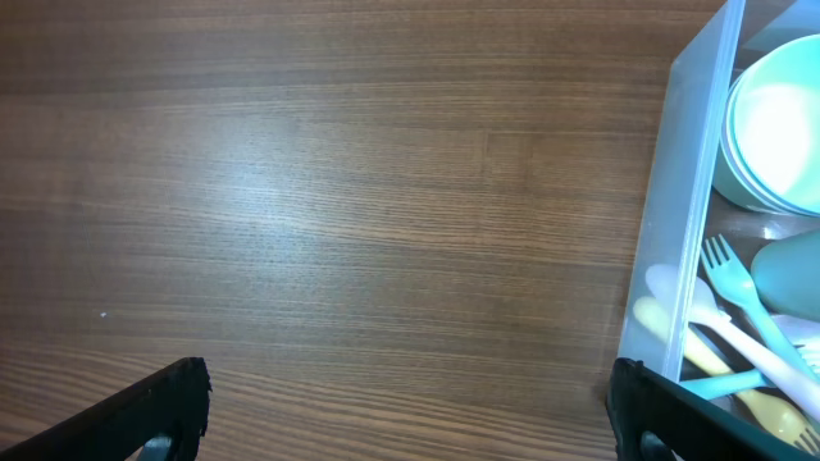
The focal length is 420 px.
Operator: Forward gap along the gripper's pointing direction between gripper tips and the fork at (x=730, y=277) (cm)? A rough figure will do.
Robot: 20 cm
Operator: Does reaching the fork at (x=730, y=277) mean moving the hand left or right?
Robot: right
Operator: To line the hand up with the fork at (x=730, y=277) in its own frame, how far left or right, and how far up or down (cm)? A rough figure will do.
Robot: right 24 cm, then down 10 cm
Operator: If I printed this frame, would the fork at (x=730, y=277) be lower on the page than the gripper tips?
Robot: no
